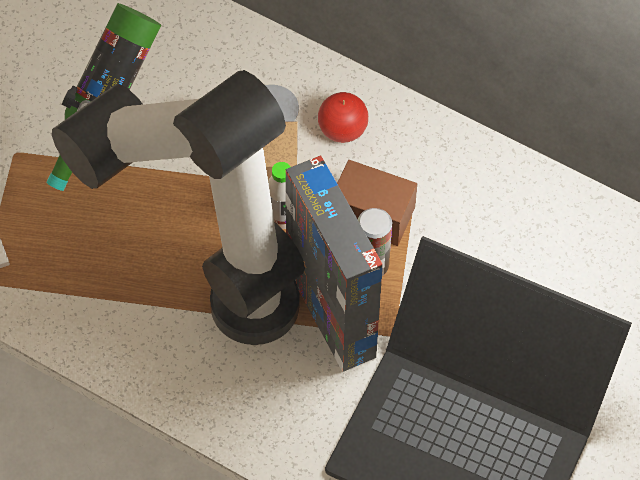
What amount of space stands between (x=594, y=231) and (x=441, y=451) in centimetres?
46.6

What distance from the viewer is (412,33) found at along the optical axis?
145.17 inches

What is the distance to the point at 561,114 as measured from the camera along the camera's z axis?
11.918 feet

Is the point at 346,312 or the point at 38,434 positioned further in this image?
the point at 38,434

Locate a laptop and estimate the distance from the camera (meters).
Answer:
(480,378), 3.218 meters

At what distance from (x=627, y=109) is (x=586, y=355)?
0.55 m

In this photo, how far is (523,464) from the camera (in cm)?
316.5

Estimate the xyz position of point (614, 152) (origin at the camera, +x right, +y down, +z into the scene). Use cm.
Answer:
(50.2, -14.9, 363.5)

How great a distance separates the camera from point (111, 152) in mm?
2991

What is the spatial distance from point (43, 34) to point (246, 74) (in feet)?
2.50

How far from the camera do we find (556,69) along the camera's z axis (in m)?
3.54

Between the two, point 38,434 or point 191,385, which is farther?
point 38,434

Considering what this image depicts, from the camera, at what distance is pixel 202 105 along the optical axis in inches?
113.55

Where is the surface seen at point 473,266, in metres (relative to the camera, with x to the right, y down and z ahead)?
(0.227, 0.039, 3.148)

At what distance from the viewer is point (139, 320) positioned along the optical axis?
3.30 metres

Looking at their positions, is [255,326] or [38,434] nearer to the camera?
[255,326]

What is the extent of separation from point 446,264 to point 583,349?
0.778 feet

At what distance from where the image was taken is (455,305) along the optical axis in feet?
10.45
